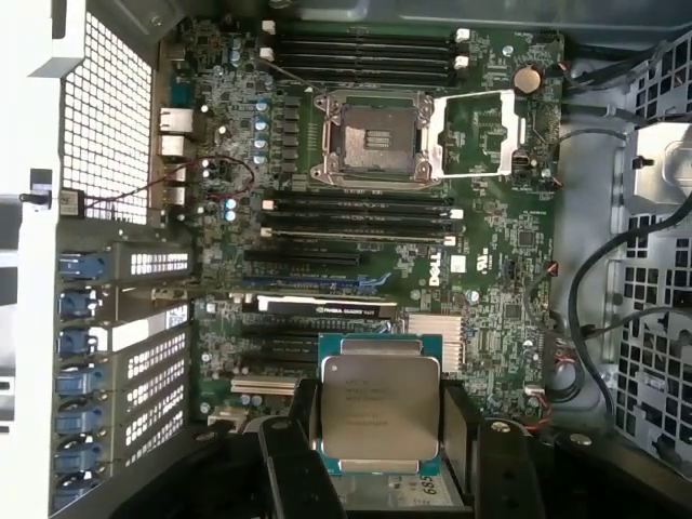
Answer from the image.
Q1. Say the depth of the cpu. Report lengths in centimeters. Round it. Just the number.
A1. 16

Q2. How far away does point (596, 358) sit from the point where this was shot in centimeters? Round it. Just the number.
A2. 35

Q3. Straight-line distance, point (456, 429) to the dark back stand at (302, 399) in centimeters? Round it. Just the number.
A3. dark back stand not found

